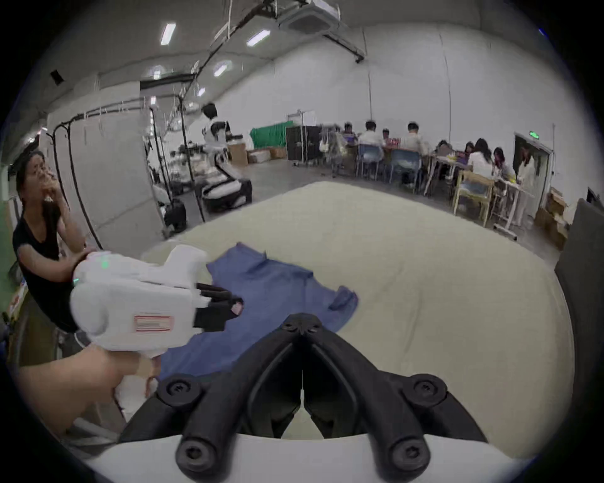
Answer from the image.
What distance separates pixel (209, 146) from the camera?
177.5 centimeters
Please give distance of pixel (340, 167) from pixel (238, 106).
775.3 centimeters
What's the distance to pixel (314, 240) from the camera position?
67.4 centimeters
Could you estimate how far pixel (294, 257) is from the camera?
58.9 centimeters
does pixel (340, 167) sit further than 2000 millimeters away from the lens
Yes
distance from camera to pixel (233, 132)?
776.6 centimeters
